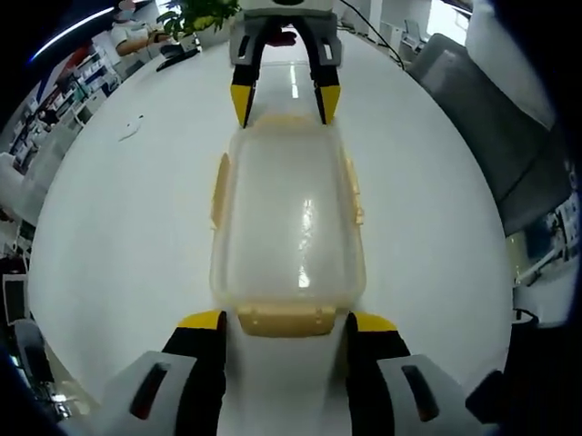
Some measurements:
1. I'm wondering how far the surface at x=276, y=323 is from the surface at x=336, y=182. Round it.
They're about 5in apart.
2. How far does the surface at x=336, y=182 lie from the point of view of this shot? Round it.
Maybe 6in.
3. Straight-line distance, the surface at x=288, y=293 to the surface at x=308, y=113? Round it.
Somewhere around 8in.
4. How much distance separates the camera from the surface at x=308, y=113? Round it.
About 8in from the camera.
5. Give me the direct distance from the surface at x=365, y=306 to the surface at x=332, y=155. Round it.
About 5in.
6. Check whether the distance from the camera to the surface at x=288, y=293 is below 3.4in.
Nope
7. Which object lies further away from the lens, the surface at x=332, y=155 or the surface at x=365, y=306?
The surface at x=332, y=155, by depth.
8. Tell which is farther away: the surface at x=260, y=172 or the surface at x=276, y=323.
I'd go with the surface at x=260, y=172.
